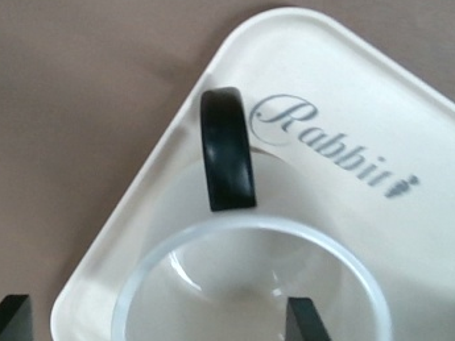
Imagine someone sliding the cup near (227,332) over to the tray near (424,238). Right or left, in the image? right
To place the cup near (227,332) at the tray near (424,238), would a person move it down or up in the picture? up
